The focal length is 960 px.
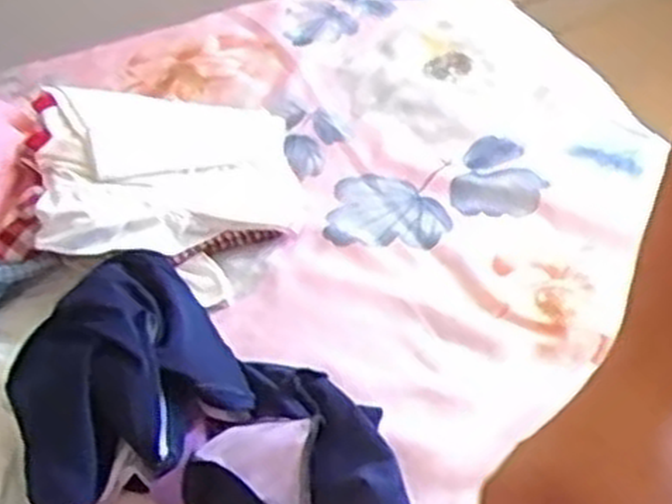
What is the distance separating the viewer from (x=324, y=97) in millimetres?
842

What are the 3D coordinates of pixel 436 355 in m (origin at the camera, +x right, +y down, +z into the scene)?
(0.066, 0.068, 0.632)

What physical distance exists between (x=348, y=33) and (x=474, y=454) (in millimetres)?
479

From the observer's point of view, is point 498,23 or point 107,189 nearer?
point 107,189

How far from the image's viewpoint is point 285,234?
733 mm

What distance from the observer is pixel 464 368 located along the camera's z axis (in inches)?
24.49

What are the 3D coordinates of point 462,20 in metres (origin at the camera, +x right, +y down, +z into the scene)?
(0.120, -0.220, 0.914)

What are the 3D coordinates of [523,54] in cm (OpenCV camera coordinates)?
(16.7, -17.6, 85.9)

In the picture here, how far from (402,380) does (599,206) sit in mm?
224

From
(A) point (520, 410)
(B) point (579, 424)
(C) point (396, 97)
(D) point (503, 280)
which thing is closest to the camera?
(B) point (579, 424)

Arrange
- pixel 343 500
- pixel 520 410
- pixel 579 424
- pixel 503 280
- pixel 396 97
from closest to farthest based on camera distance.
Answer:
pixel 579 424
pixel 343 500
pixel 520 410
pixel 503 280
pixel 396 97

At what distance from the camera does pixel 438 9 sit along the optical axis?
934 millimetres

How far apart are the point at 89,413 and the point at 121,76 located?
472 mm

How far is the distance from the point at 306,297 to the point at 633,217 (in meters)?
0.258

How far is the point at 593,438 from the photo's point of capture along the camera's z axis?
36.8 centimetres

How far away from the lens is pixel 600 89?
81.2cm

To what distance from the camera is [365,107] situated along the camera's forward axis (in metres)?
0.833

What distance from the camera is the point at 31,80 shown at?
99.0 cm

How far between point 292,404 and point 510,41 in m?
0.440

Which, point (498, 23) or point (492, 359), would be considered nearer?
point (492, 359)

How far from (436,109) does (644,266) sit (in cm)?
45.5

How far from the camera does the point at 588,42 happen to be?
5.659 feet

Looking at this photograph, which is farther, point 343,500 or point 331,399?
point 331,399
